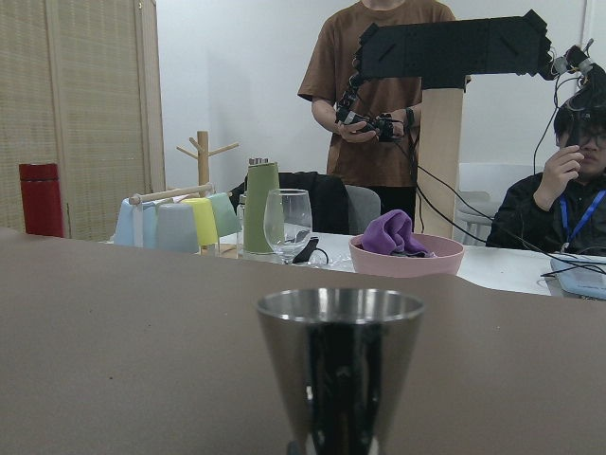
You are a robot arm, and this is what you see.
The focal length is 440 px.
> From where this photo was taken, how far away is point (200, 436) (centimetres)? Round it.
26 cm
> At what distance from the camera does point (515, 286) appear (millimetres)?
860 mm
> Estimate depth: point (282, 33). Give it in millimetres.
2503 mm
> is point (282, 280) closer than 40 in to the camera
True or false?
True
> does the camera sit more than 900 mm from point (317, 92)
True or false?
True
